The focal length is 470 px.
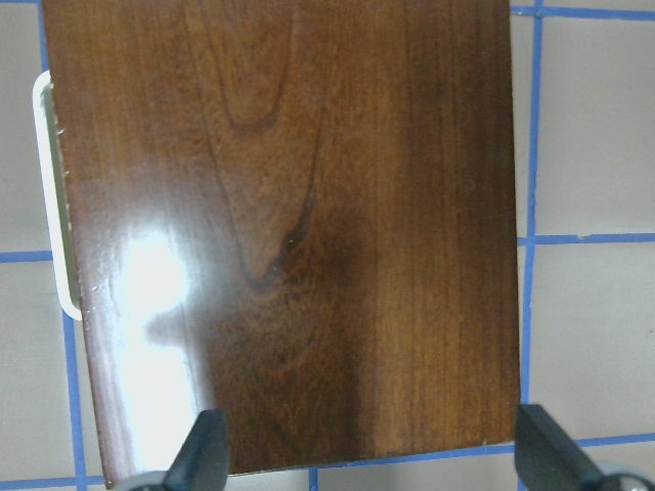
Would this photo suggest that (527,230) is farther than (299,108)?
Yes

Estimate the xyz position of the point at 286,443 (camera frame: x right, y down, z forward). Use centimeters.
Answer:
(-2.7, 11.8, 28.7)

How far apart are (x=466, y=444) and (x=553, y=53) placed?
414 mm

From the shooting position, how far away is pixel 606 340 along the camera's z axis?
1.780 feet

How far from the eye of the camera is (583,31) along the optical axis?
502mm

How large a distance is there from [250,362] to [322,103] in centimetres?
15.5

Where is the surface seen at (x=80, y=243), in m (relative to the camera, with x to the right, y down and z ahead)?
(-0.138, -0.002, 0.262)

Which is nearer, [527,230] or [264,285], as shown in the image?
[264,285]

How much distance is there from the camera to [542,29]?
1.629 feet

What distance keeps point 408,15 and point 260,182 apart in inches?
4.95

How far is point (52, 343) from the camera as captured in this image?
0.48 metres

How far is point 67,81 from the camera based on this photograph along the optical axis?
25.2 centimetres

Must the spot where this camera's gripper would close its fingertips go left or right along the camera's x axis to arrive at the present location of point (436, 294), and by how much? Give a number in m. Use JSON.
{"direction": "right", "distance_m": 0.052}

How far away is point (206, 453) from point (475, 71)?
0.24 m

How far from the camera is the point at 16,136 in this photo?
45.4 centimetres

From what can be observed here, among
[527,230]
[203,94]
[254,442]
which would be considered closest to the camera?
[203,94]

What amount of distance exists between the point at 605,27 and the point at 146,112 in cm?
49.1

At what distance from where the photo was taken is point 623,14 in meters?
0.51

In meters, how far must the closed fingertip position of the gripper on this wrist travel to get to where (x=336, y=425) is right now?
0.14

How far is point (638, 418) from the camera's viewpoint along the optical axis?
0.56 m

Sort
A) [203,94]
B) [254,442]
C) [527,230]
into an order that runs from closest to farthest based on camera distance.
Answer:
1. [203,94]
2. [254,442]
3. [527,230]

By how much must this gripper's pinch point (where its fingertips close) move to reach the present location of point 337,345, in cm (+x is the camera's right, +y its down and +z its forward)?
(-0.8, 0.1, 12.3)

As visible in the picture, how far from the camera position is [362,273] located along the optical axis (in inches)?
11.03

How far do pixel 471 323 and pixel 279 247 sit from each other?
12.5 centimetres

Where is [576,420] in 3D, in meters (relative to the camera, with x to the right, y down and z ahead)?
(0.286, 0.201, 0.549)

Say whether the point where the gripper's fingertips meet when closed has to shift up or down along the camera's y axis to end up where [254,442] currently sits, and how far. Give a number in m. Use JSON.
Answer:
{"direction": "down", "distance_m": 0.060}
